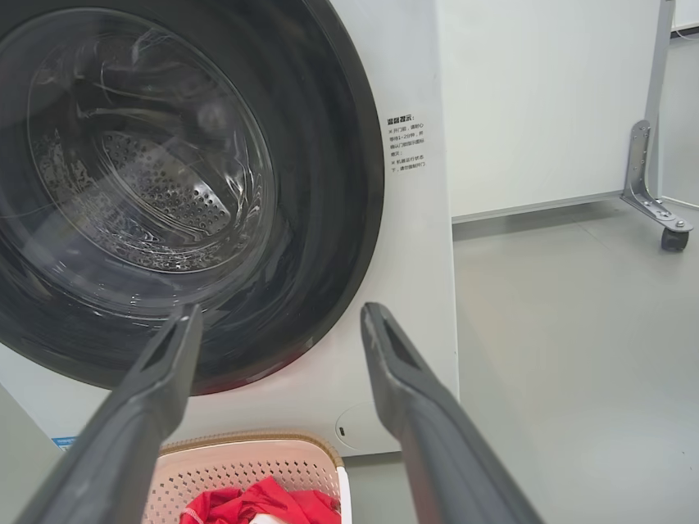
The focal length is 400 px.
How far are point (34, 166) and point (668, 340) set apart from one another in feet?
3.032

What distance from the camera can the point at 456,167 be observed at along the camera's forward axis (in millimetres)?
1027

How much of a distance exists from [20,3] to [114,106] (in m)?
0.101

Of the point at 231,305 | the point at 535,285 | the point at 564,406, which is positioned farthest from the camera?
the point at 535,285

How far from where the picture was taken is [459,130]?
3.188ft

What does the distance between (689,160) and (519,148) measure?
63.7cm

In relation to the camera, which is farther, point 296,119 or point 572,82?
point 572,82

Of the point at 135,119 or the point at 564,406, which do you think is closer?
the point at 135,119

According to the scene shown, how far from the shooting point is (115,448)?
0.204 ft

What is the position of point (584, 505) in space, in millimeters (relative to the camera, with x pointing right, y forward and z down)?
(282, 484, 291)

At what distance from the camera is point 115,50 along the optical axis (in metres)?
0.336

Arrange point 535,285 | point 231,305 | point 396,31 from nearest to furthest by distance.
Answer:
1. point 396,31
2. point 231,305
3. point 535,285

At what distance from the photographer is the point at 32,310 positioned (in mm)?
412

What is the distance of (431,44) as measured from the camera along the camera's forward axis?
0.330 m

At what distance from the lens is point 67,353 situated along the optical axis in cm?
42.7

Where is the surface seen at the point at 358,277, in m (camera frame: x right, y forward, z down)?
(0.009, 0.401, 0.015)

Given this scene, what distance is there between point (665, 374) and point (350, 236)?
573mm

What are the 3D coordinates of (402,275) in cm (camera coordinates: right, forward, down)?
(5.4, 42.4, 1.5)

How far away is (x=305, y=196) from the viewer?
1.241 ft

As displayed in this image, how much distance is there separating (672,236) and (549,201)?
0.826 ft

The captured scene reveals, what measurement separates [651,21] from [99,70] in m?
1.002

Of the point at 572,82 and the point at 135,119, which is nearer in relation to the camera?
the point at 135,119

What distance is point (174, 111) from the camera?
15.02 inches
